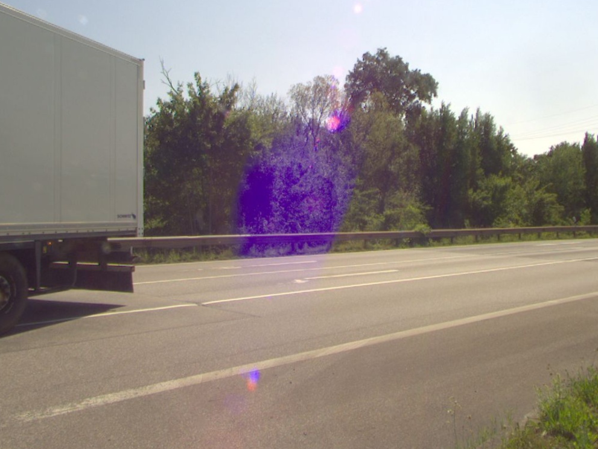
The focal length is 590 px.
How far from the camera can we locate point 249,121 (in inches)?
976

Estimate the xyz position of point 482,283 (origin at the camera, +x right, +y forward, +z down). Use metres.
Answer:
(4.12, 13.39, 1.26)

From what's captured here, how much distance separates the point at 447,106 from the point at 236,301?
45565 millimetres

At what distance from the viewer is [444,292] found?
11.8 metres

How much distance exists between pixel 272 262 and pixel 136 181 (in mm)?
9118

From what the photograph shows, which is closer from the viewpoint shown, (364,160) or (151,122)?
(151,122)

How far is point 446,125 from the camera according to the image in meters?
52.3

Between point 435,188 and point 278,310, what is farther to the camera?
point 435,188

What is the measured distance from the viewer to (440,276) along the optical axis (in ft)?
48.3

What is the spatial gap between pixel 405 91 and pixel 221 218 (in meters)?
53.3

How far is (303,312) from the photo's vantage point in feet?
29.9

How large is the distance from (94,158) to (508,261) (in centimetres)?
1465

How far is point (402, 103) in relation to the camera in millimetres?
74188

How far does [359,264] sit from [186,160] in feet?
31.1

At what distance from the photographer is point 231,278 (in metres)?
13.9

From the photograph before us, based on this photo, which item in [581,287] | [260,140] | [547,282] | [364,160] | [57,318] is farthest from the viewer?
[364,160]

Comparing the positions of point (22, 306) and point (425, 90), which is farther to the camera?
point (425, 90)

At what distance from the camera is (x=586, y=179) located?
223 ft

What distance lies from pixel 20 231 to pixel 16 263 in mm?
408

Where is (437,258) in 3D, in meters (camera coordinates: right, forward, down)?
(4.80, 20.68, 1.11)

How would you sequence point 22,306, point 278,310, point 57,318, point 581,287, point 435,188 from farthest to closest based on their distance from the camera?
point 435,188 > point 581,287 > point 278,310 > point 57,318 > point 22,306

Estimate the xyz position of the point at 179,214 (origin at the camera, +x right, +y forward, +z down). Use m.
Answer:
(-5.00, 24.77, -0.42)

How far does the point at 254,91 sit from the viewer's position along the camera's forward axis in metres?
55.1
